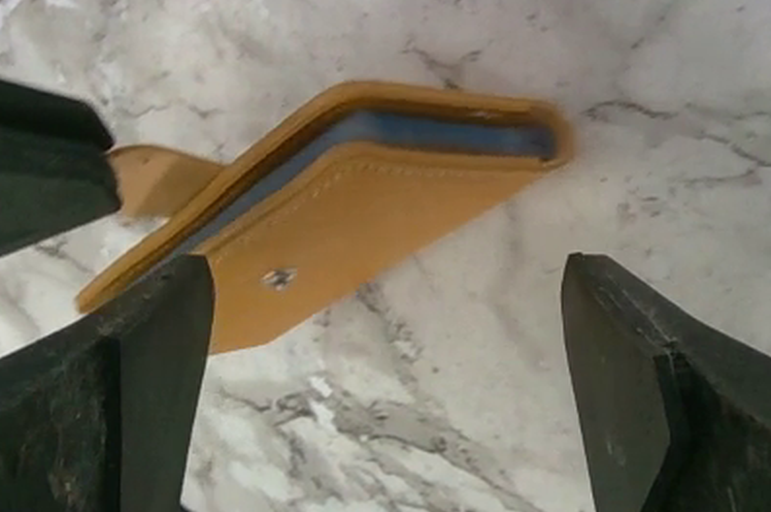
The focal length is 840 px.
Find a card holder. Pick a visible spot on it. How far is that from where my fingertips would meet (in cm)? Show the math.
Where the fingertips would meet: pixel (388, 268), depth ≈ 14.9 cm
Card holder: pixel (303, 218), depth ≈ 16.1 cm
Forward = object depth - fingertip depth = 16.1 - 14.9 = 1.2 cm
Right of the fingertips ≈ -1.7 cm
Down from the fingertips ≈ -0.8 cm
Total distance = √(forward² + right² + down²) = √(1.2² + (-1.7)² + (-0.8)²) = 2.2 cm
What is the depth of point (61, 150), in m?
0.136
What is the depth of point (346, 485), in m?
0.268
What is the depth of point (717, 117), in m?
0.181
